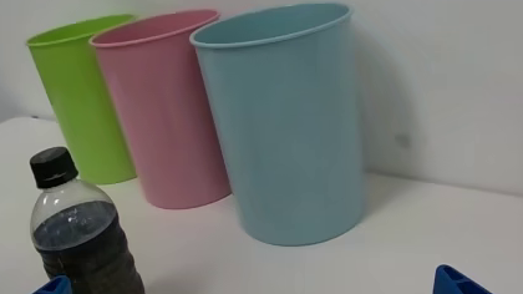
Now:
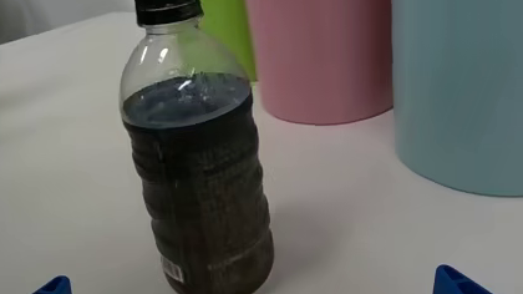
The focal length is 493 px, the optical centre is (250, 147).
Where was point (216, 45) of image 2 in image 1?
[89, 190]
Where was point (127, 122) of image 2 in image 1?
[38, 248]
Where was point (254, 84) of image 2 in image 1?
[134, 181]
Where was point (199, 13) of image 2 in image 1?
[76, 174]
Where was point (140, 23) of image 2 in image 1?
[38, 186]
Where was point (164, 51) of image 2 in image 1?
[56, 200]
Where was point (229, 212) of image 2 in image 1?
[113, 292]
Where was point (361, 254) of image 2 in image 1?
out of view
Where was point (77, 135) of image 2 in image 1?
out of view
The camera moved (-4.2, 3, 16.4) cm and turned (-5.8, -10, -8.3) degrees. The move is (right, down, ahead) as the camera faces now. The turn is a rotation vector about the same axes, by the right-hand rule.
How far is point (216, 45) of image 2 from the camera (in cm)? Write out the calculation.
Same point in image 1: (89, 190)
Lens distortion: small
Without the rotation = (89, 190) rotated by (5.8, 10, 8.3) degrees = (179, 123)
Shift in y = 123 - 45 = 78 px
Pixels from centre = 123 - 147 = -24 px
Depth = (focal length × move down - pixels from centre × move ahead) / shift = (493 × 3 - (-24) × 16.4) / 78 = (1479 - (-393.6)) / 78 = 1872.6 / 78 = 24.0 cm
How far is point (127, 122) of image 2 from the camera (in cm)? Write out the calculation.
Same point in image 1: (38, 248)
Lens distortion: small
Without the rotation = (38, 248) rotated by (5.8, 10, 8.3) degrees = (128, 169)
Shift in y = 169 - 122 = 47 px
Pixels from centre = 169 - 147 = 22 px
Depth = (focal length × move down - pixels from centre × move ahead) / shift = (493 × 3 - 22 × 16.4) / 47 = (1479 - 360.8) / 47 = 1118.2 / 47 = 23.8 cm
